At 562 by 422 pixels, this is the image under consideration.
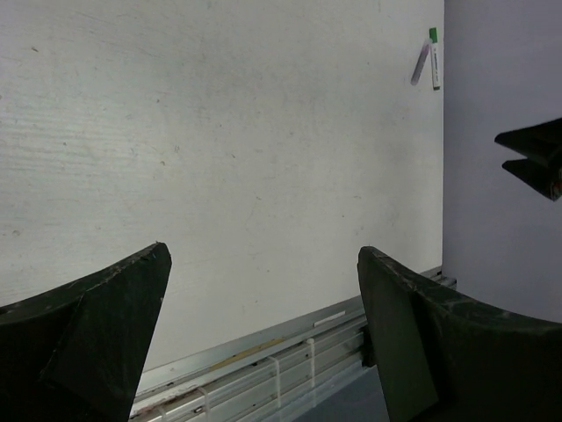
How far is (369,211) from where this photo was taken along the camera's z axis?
560 millimetres

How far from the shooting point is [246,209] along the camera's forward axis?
1.259 ft

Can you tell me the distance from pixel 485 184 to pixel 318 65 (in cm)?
52.6

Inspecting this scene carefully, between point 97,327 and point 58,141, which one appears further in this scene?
point 58,141

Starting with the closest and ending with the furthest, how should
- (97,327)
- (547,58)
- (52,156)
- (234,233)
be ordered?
(97,327), (52,156), (234,233), (547,58)

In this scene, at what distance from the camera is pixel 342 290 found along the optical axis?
1.697 ft

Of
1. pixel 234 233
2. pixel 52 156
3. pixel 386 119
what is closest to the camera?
pixel 52 156

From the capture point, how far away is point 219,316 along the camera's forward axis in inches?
14.35

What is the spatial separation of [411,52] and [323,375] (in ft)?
1.934

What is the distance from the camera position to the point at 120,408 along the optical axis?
106mm

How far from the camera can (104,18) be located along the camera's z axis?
275 millimetres

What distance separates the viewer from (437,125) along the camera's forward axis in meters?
0.739

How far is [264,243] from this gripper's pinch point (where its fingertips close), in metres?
0.256

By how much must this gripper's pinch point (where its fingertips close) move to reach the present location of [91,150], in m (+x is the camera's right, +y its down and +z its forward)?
(-0.140, -0.067, 0.123)

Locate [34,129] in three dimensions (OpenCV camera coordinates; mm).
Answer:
(-173, -61, 246)

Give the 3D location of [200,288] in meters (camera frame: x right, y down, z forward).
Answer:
(-0.074, 0.075, 0.347)

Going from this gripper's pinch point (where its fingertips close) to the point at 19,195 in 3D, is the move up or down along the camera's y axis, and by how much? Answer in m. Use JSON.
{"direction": "up", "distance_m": 0.030}

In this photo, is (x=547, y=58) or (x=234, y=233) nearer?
(x=234, y=233)

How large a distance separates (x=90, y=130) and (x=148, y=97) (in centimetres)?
6.0

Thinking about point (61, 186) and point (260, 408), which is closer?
point (61, 186)

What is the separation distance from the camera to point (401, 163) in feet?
2.075

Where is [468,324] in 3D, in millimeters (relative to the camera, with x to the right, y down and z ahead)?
(37, 21, 65)

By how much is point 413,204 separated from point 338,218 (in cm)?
24.5

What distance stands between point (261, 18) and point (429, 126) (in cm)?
46.8

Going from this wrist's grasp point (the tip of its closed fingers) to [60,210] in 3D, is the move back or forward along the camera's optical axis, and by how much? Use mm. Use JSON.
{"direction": "forward", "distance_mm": 110}

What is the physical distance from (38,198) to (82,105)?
0.257 feet

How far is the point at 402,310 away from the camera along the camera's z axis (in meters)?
0.096
